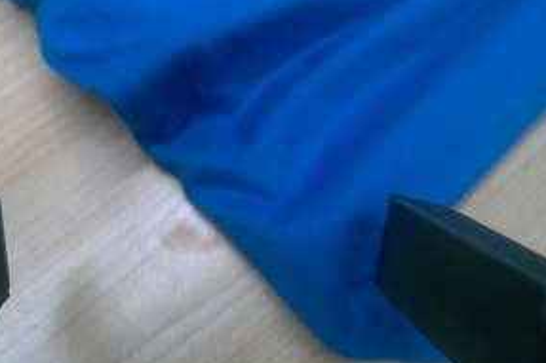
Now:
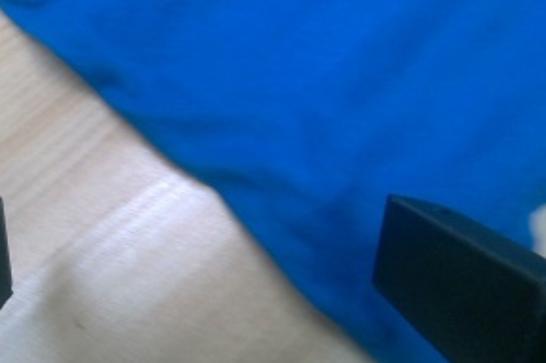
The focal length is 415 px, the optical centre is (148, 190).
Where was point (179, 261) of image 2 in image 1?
out of view
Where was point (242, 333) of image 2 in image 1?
out of view
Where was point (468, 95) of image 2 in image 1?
out of view
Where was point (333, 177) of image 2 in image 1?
hidden
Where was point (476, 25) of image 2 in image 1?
out of view
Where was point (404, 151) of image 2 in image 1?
hidden
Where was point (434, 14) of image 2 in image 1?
[522, 109]
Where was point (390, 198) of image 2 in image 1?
on the gripper
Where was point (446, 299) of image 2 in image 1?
on the gripper
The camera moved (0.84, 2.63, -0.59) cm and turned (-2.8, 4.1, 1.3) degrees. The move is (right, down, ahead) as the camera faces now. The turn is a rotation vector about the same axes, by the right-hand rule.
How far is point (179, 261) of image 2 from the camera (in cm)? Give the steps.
Same point in image 1: out of view, so can't triangulate
Depth ≈ 12.0 cm
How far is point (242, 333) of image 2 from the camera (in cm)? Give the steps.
Same point in image 1: out of view, so can't triangulate
Depth ≈ 11.3 cm
